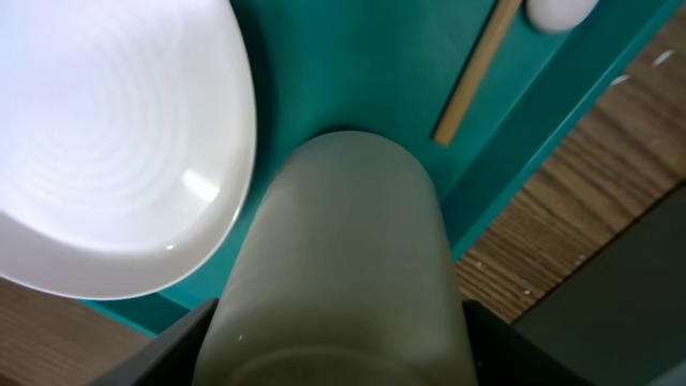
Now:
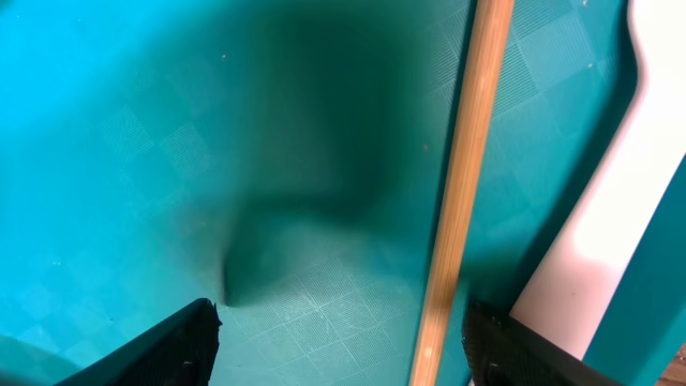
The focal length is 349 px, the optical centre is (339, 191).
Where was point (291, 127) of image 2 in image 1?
out of view
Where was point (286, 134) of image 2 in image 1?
out of view
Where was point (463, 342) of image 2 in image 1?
on the gripper
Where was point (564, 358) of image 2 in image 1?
on the gripper
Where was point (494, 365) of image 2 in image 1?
on the gripper
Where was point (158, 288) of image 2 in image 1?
out of view
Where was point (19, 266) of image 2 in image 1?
out of view
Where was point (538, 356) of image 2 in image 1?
on the gripper
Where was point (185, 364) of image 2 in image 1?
on the gripper
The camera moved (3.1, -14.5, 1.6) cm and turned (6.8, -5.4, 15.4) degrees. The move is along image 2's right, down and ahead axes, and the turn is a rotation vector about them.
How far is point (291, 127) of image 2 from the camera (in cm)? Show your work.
Same point in image 1: out of view, so can't triangulate
Depth by eye ≈ 8.8 cm
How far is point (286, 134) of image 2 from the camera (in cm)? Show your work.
Same point in image 1: out of view, so can't triangulate
Depth by eye ≈ 8.9 cm
